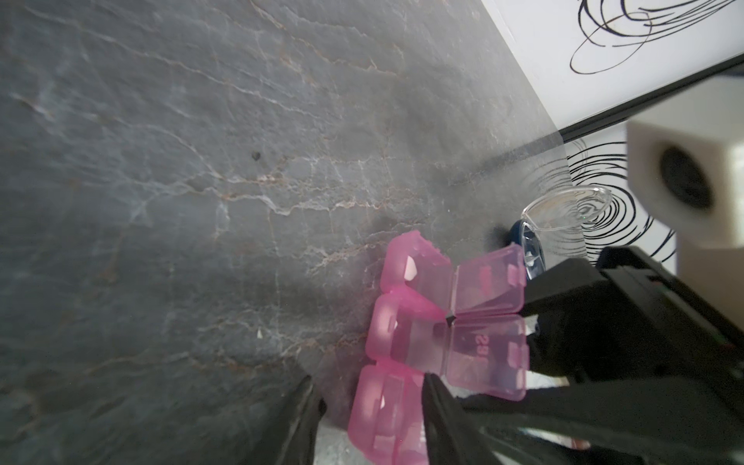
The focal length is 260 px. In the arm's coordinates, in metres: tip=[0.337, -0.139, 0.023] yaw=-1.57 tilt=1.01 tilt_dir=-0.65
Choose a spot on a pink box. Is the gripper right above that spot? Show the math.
Pink box: at (406, 334)
Where the gripper would land: (338, 374)
Gap right in the image ≈ 0.020 m
Gap up in the image ≈ 0.015 m
Image right, in the arm's axes = (cos(yaw), sin(yaw)) = (cos(-1.57), sin(-1.57)) = (0.001, -1.000)
Image up, in the arm's axes = (-sin(yaw), cos(yaw)) = (1.000, 0.001)
Move = gap right × image right + gap up × image up = 0.020 × (0.001, -1.000) + 0.015 × (1.000, 0.001) = (0.015, -0.020) m
Goal = tip + move = (0.337, -0.139) + (0.015, -0.020) = (0.352, -0.159) m
Length of the move = √(0.015² + (-0.020)²) = 0.025 m
Lined up (within 0.02 m)? 0.025 ≥ 0.02, so no
